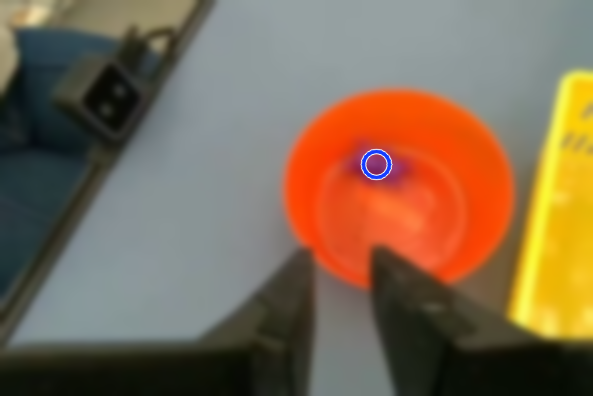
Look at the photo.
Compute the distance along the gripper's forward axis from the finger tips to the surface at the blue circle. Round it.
About 0.14 metres.

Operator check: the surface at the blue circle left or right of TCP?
Right.

